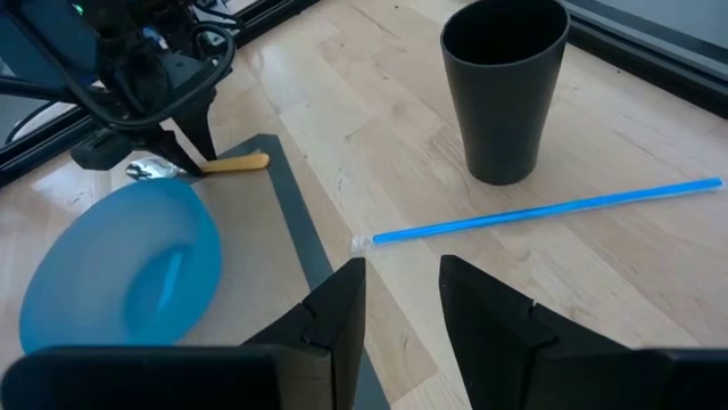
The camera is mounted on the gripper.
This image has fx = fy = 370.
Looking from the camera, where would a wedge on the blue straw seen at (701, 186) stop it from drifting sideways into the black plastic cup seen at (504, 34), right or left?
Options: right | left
left
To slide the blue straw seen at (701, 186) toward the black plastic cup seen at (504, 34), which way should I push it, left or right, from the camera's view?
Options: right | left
left
